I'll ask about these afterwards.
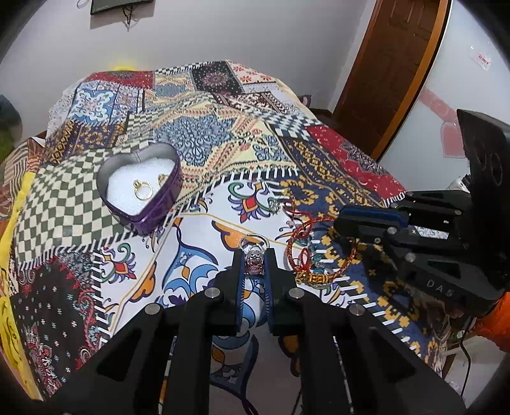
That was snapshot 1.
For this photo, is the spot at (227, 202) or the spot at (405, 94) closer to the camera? spot at (227, 202)
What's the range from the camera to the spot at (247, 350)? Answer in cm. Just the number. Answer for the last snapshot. 9.1
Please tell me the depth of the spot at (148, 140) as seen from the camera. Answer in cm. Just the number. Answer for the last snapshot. 24.0
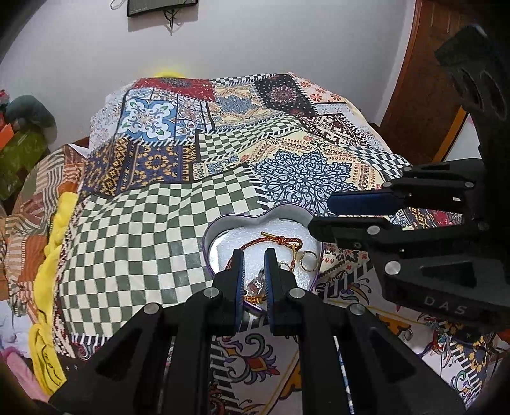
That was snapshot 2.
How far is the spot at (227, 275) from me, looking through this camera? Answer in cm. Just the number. 9.4
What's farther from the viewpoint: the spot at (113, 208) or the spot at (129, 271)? spot at (113, 208)
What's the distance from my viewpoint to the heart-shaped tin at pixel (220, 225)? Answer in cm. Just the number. 17.0
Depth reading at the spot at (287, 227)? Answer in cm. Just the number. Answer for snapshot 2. 17.5
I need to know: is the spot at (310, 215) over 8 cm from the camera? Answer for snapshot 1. yep
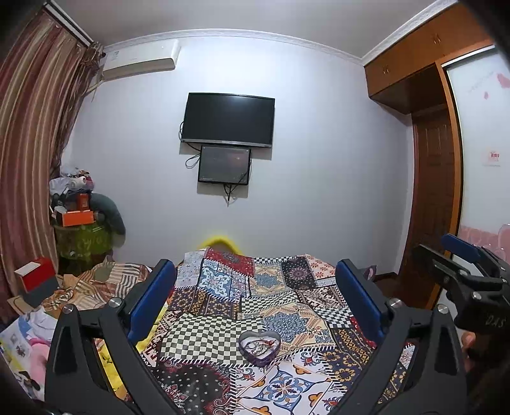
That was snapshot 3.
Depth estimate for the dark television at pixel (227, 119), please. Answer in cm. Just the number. 144.9
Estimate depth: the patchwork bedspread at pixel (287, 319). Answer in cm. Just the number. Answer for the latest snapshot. 49.9
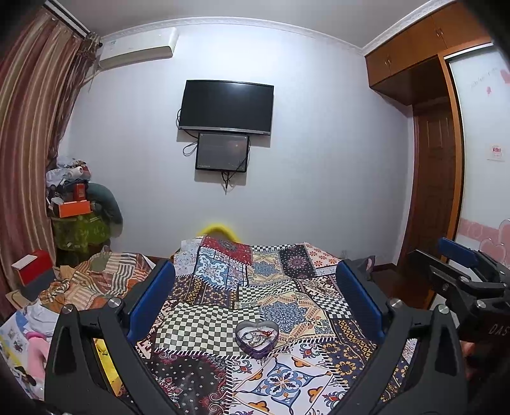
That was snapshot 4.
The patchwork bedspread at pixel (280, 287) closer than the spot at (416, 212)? yep
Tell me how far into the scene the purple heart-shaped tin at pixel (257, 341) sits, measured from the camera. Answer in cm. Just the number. 36.0
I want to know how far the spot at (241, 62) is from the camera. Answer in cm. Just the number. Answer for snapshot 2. 103.3
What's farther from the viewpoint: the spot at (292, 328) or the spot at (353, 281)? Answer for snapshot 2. spot at (353, 281)
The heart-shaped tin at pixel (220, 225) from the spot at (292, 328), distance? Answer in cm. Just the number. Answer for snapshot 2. 11.8
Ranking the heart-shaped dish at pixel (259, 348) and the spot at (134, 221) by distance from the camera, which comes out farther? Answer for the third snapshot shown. spot at (134, 221)
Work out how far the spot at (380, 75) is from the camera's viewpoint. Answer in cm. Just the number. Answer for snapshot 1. 123.5
